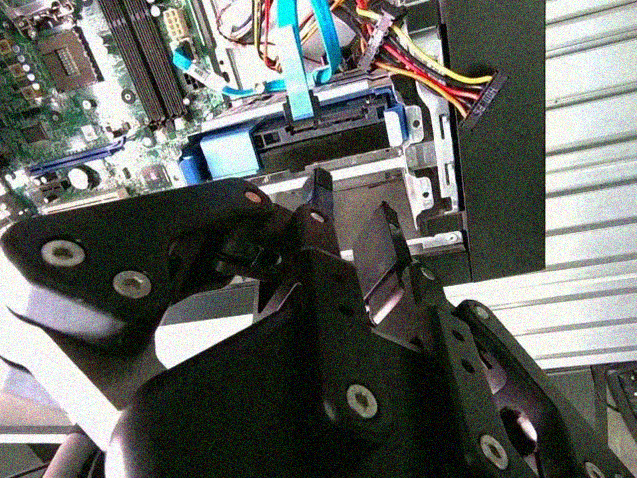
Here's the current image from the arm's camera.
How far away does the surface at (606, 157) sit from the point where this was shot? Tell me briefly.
Around 33.2 cm.
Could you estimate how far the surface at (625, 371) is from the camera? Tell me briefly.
The camera is 52.3 cm from the surface at (625, 371).
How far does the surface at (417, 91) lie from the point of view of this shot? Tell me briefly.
The camera is 16.6 cm from the surface at (417, 91).
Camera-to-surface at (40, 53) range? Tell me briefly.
Its depth is about 32.0 cm.
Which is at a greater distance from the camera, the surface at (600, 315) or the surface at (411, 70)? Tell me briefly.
The surface at (600, 315), it's more distant.
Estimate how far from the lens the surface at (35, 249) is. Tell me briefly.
It's roughly 6.5 cm from the lens.
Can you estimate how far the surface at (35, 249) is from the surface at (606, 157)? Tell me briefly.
I'd say 40.3 cm.
